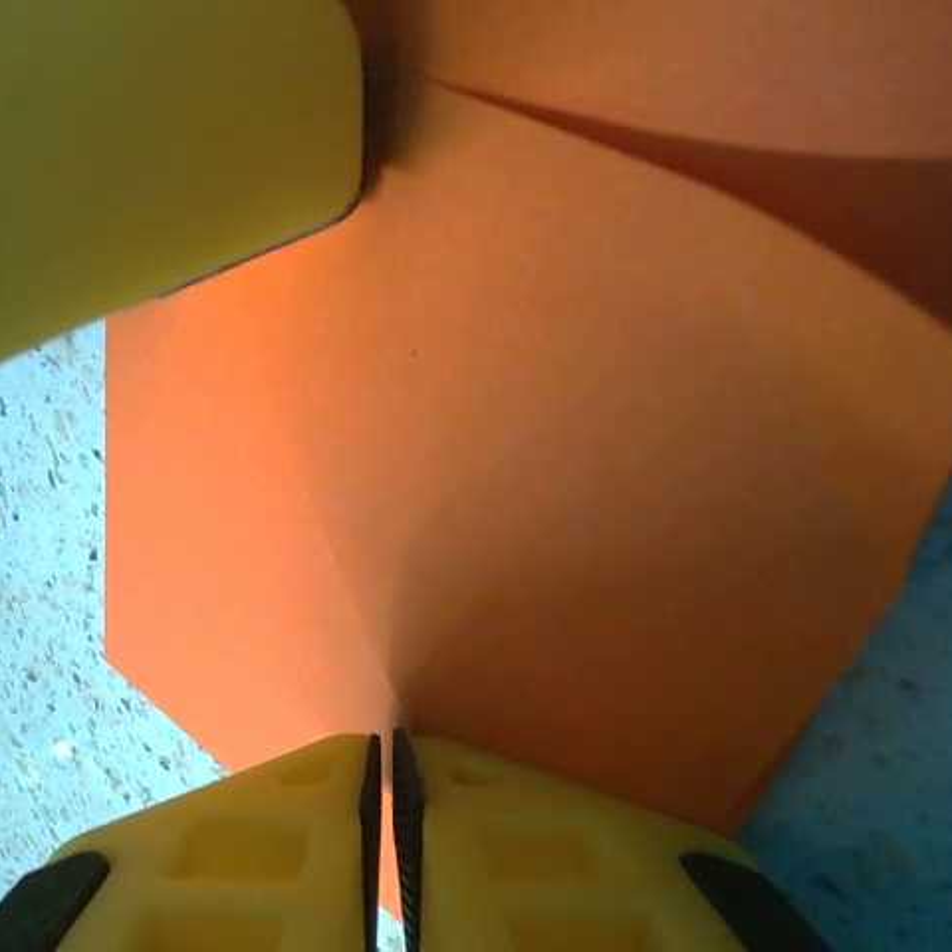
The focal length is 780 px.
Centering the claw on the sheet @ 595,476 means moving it 1.7 centimeters right and 4.3 centimeters up.
